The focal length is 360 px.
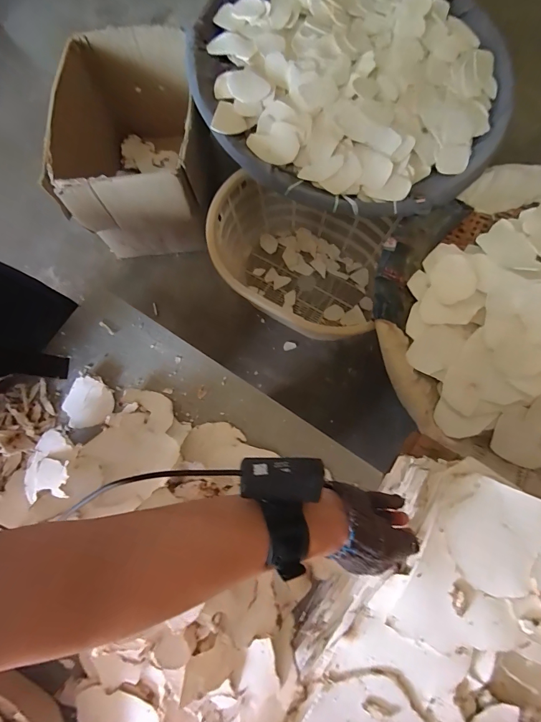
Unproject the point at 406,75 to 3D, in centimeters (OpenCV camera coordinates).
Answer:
(38.8, -81.6, 103.5)

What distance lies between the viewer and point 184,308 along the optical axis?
1255mm

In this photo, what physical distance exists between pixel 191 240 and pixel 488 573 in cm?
108.7

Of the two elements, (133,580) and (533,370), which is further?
(533,370)

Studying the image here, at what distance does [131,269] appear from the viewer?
1.295 m

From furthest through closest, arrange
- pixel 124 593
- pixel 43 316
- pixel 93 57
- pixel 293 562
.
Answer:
pixel 93 57 > pixel 43 316 > pixel 293 562 > pixel 124 593

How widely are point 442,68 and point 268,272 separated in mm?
751

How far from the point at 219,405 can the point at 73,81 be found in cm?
115.7

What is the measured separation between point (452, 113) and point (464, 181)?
0.685 feet

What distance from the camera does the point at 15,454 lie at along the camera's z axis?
0.566m

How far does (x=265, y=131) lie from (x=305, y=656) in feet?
3.668

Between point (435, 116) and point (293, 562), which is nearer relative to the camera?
point (293, 562)

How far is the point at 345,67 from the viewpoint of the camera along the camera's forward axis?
1014 millimetres

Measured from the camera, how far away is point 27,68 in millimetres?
1491

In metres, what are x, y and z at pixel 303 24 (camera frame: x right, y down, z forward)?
(0.098, -0.991, 1.065)

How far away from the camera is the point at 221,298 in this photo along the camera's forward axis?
1230 mm

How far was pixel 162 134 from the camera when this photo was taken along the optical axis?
1.326 metres

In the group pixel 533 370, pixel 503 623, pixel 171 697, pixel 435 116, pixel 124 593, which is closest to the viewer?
pixel 124 593

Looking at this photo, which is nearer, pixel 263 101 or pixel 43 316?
pixel 43 316

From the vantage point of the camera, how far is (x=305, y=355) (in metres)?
1.172

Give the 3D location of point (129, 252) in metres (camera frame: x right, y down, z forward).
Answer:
(-0.474, -0.363, 1.212)

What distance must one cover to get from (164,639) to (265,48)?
4.426 ft

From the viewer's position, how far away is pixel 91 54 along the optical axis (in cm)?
107.8
